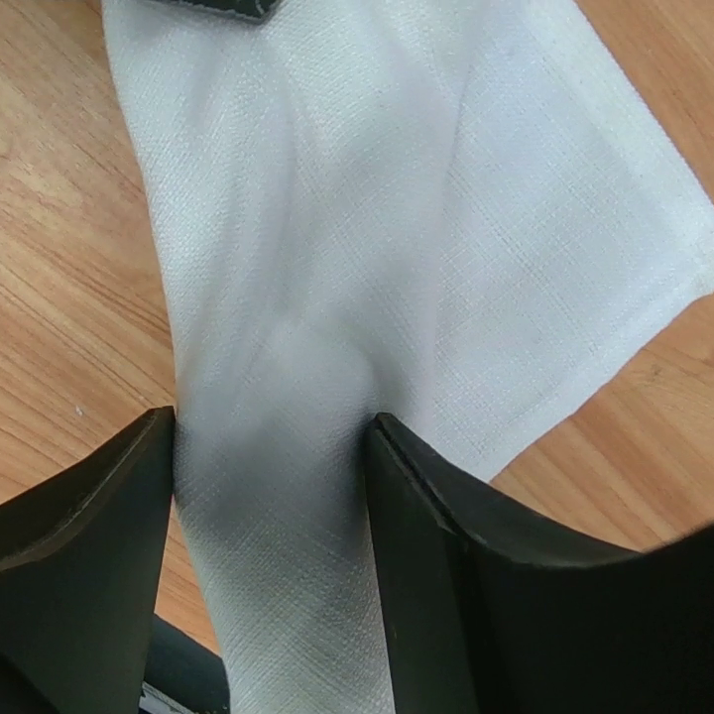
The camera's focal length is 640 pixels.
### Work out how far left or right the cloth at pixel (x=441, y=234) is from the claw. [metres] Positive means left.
-0.040

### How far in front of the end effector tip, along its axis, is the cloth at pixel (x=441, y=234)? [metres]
0.034

